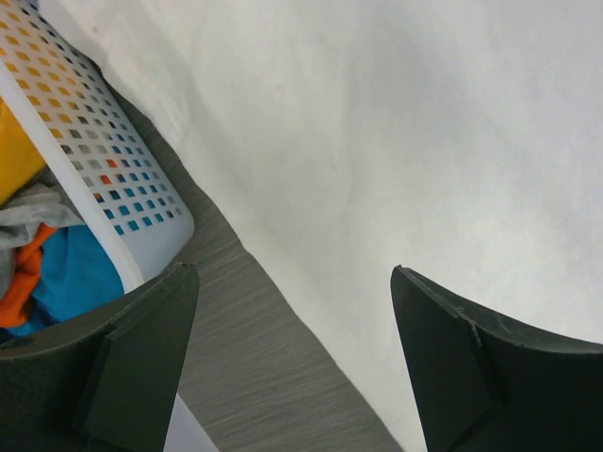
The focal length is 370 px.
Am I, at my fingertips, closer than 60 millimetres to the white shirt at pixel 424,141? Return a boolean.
false

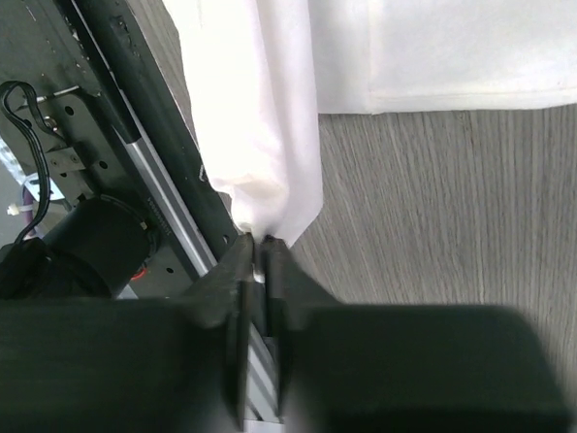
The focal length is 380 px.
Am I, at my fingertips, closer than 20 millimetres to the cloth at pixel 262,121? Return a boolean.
false

